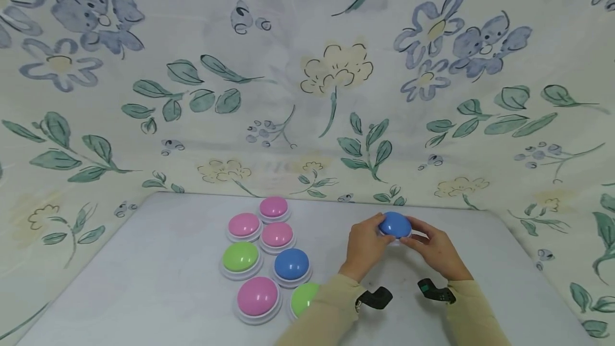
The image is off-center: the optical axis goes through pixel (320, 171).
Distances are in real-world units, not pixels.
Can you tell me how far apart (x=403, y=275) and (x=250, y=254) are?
1.106ft

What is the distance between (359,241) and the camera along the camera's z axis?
43.7 centimetres

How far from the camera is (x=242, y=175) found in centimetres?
60.9

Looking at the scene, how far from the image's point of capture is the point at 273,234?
21.93 inches

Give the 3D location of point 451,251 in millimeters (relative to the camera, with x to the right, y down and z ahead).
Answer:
(249, 169, 444)

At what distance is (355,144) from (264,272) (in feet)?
1.195

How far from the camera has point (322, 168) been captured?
0.591 m

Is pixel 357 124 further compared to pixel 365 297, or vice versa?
pixel 357 124

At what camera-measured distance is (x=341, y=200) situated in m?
0.672

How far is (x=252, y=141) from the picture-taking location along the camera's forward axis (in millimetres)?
535

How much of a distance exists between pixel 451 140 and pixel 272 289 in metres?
0.517

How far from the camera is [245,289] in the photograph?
433 millimetres

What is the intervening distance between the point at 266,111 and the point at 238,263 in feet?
1.180

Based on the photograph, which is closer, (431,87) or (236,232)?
(431,87)

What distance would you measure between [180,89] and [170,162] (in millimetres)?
222

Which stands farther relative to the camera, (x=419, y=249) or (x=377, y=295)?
(x=419, y=249)

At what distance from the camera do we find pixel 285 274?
1.570 ft

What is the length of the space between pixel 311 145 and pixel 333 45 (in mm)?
228

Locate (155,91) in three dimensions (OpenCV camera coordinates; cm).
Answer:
(-30.6, -16.4, 43.0)

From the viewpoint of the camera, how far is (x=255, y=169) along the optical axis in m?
0.595

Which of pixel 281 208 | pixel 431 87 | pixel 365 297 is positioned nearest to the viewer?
pixel 365 297

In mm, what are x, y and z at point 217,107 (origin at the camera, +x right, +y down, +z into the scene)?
(-208, -143, 468)

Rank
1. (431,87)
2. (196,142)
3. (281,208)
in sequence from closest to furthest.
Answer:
(431,87) < (196,142) < (281,208)
